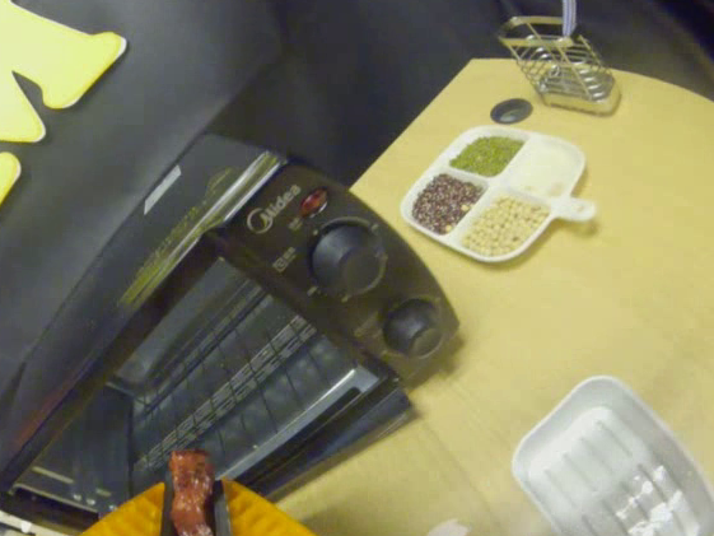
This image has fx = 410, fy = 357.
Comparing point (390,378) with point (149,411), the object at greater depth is point (149,411).
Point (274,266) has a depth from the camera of 20 cm.
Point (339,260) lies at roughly 20 cm from the camera.
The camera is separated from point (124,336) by 18 cm.
